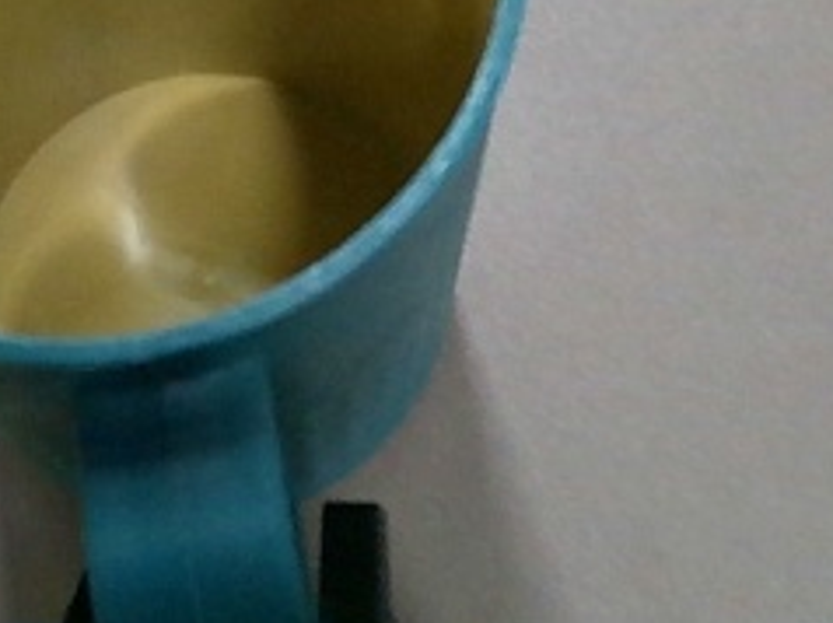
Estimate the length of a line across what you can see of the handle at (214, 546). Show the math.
Physical size ≈ 1.8 cm
Opposite edges: (88, 568), (298, 533)
Apparent size = √((298 - 88)² + (568 - 533)²) = 213 px
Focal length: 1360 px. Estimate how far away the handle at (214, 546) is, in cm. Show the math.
Distance from the camera = focal length × physical size / apparent size = 1360 × 1.8 / 213 = 11.5 cm
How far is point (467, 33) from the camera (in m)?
0.155
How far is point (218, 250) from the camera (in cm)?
21.5
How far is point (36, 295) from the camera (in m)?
0.210
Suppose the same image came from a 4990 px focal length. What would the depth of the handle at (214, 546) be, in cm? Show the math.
Distance from the camera = focal length × physical size / apparent size = 4990 × 1.8 / 213 = 42.2 cm
